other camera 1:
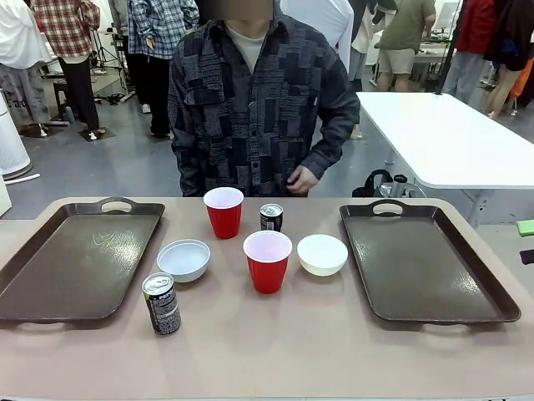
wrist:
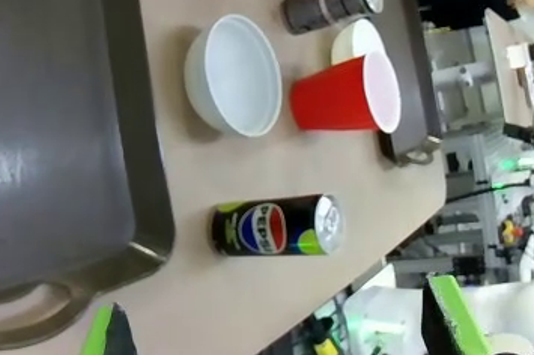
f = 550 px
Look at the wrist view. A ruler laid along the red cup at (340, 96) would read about 13.8 cm.
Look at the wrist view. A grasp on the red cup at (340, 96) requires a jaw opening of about 8.5 cm.
